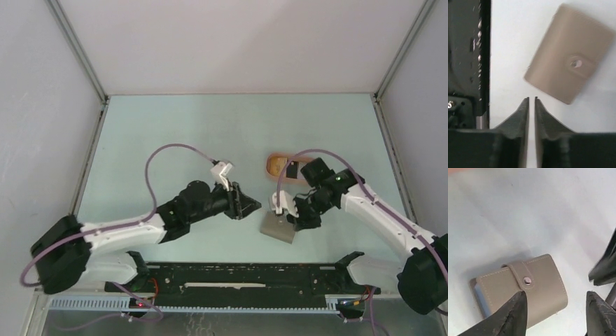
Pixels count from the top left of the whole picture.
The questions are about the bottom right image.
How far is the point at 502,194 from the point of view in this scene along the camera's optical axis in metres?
0.368

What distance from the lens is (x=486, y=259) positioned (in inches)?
12.56

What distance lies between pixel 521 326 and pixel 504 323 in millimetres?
27

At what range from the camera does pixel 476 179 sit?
354 mm

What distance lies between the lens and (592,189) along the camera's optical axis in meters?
0.494

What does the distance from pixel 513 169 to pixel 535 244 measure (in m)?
0.118

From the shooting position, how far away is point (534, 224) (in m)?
0.381

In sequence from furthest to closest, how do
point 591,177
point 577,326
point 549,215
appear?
point 591,177 → point 549,215 → point 577,326

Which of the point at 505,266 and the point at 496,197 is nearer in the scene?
the point at 505,266

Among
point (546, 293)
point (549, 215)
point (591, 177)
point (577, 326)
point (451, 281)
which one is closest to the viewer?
point (451, 281)

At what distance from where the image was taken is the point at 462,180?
0.343 m

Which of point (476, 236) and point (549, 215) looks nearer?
point (476, 236)

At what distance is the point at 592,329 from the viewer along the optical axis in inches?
4.44

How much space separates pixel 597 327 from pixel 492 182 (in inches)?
11.97

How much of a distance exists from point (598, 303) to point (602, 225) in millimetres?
376

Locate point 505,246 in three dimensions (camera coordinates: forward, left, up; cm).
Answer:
(34.1, 3.2, 0.6)

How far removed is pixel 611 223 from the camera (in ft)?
1.599

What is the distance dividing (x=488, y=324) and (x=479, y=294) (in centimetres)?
19.2

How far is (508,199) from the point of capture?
0.372m

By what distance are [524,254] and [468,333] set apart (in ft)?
0.866

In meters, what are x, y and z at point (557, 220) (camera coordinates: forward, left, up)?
(0.410, -0.039, 0.049)

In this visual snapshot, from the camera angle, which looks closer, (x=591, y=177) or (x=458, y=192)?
(x=458, y=192)

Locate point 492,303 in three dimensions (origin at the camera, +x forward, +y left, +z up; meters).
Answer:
(0.277, 0.040, -0.053)
